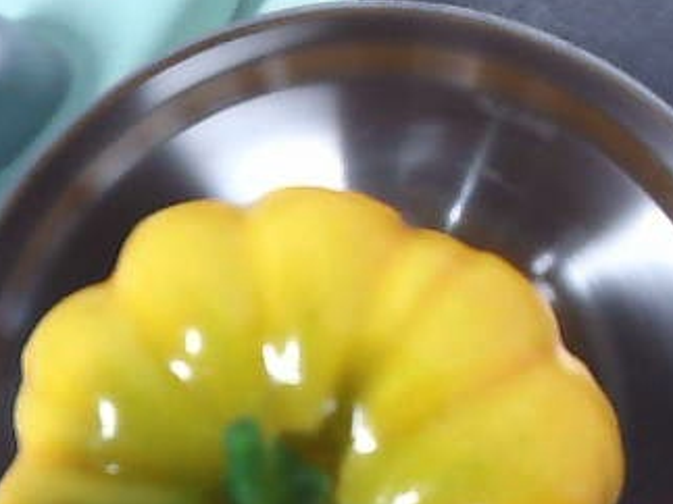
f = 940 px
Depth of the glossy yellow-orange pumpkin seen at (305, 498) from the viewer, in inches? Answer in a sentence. The z-distance from the camera to the glossy yellow-orange pumpkin seen at (305, 498) is 4.0 in.
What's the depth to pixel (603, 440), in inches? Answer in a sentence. The camera is separated from pixel (603, 440) by 4.2 in.
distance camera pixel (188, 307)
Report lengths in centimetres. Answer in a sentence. Along the camera's viewing axis, pixel (188, 307) is 10.6 cm out.
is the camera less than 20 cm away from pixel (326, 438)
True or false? True.
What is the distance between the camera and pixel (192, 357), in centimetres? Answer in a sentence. The estimated depth of pixel (192, 357) from the camera is 10.5 cm.
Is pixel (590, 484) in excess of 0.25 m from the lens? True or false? False.
